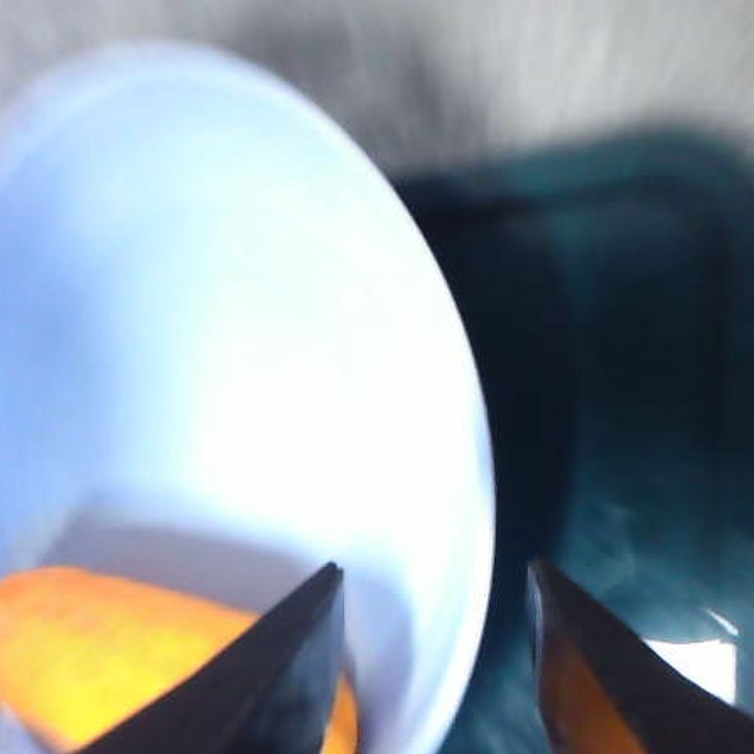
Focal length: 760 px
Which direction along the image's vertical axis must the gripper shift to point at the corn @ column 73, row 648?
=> down
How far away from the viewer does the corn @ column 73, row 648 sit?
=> around 18.8 cm
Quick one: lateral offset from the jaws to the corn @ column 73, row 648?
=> left 8.9 cm
